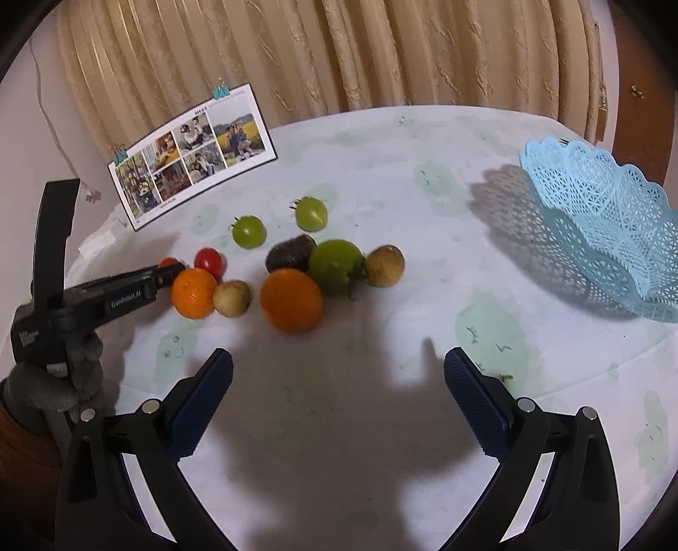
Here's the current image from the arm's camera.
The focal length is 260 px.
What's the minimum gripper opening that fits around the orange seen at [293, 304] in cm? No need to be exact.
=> 4 centimeters
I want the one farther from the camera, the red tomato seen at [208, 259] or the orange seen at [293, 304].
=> the red tomato
